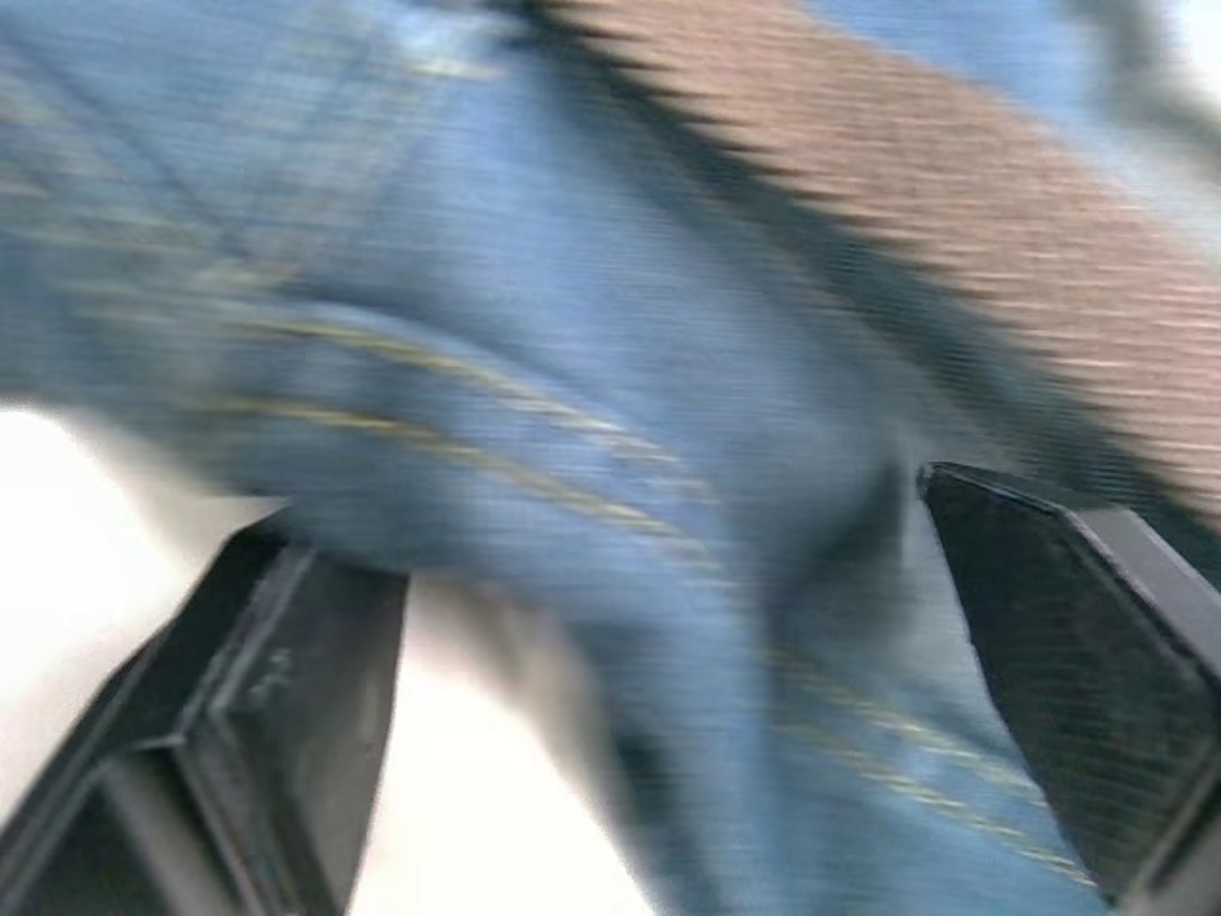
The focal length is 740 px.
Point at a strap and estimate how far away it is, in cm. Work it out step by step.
Pixel: (960, 189)
Endpoints: (886, 253), (1000, 102)
Span in the image = sqrt((1000 - 886)**2 + (253 - 102)**2) = 189 px
Actual span ~ 2.0 cm
Distance from the camera = focal length * actual span / span in the image = 740 * 2.0 / 189 = 7.8 cm
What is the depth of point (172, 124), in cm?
6.6
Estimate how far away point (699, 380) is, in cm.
8.7
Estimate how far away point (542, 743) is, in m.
0.093
